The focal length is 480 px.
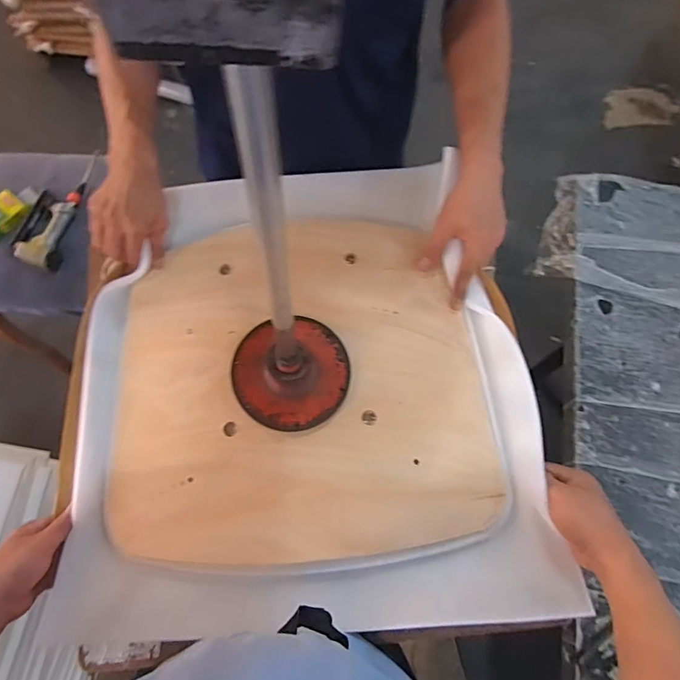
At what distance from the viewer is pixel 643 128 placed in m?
2.170

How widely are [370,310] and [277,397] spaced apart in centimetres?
16.7

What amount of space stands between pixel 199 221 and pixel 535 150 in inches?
75.06

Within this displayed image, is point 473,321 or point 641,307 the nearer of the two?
point 473,321

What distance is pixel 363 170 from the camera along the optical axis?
69.6 cm

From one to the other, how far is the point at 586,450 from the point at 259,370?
2.398ft

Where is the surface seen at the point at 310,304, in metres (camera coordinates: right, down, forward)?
(-0.040, -0.043, 0.609)

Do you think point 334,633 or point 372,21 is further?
point 372,21

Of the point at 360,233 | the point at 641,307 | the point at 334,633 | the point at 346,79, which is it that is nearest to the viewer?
the point at 334,633

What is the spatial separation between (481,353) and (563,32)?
2204 millimetres

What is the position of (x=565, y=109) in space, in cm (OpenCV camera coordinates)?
(95.4, -97.3, 224.2)

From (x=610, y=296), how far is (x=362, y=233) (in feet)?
2.287

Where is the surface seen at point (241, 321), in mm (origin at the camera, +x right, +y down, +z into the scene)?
(-130, -22, 618)

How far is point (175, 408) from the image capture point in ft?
1.876

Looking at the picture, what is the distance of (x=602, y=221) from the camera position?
1.162m

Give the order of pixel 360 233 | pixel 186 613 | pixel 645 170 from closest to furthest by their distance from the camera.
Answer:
pixel 186 613, pixel 360 233, pixel 645 170

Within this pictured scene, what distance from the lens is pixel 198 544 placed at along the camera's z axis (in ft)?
1.691

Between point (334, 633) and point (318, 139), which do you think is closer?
point (334, 633)

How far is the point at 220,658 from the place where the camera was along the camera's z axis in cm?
33.0

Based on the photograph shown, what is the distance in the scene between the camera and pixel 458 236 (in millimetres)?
645

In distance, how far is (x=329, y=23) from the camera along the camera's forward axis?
15.3 cm

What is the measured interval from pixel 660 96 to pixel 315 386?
244.9cm

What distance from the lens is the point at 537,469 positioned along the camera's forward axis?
0.556 meters
